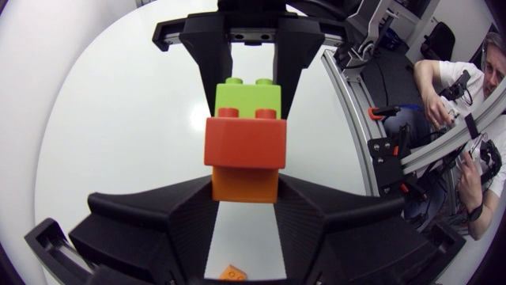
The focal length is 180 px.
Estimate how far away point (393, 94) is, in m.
1.390
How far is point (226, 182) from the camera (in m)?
0.083
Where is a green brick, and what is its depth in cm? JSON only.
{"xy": [247, 97], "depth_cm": 8.5}
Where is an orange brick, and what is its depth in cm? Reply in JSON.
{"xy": [234, 274], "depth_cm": 20.9}
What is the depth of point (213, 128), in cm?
6.9
